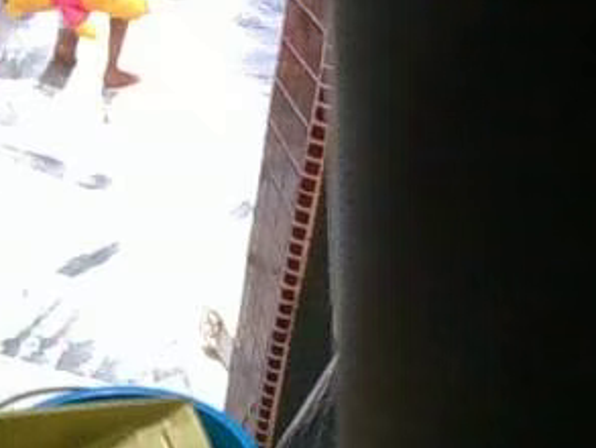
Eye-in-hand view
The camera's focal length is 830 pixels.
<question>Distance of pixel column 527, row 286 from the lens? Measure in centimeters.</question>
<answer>6.3 centimeters</answer>
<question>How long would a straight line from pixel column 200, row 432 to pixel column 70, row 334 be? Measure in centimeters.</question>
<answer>71.8 centimeters</answer>
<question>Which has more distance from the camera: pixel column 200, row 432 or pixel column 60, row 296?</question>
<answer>pixel column 60, row 296</answer>
